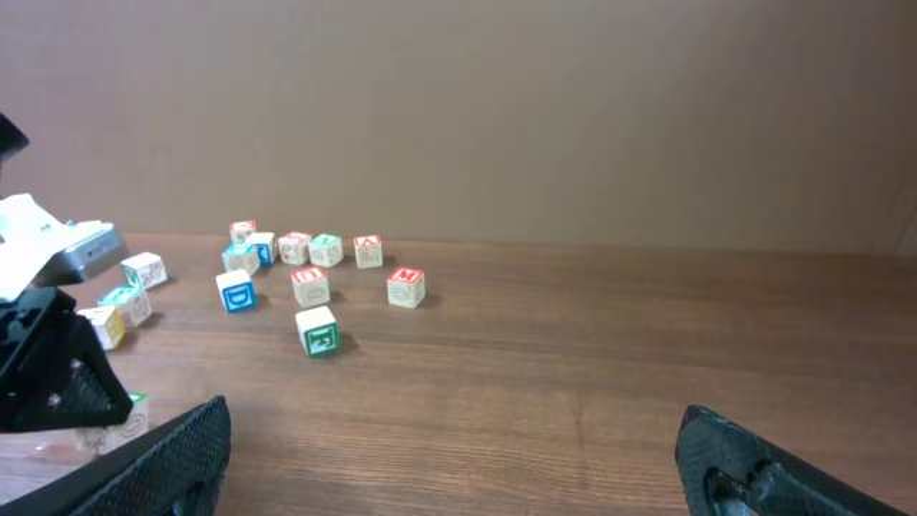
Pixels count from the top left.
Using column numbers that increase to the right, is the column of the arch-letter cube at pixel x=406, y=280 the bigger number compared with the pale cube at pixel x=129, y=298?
yes
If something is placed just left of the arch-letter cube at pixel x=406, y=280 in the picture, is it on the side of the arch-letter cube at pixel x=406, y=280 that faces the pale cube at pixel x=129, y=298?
yes
